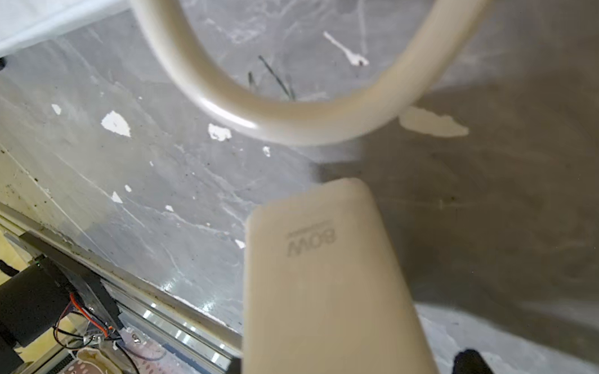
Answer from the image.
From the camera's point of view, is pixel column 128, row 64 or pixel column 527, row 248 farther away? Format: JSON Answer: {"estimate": "pixel column 128, row 64"}
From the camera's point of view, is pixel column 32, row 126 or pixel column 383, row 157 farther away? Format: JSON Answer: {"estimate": "pixel column 32, row 126"}
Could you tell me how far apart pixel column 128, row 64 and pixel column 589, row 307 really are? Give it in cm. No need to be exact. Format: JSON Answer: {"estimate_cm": 16}
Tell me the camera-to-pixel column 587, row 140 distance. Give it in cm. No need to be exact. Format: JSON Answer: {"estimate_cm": 6}
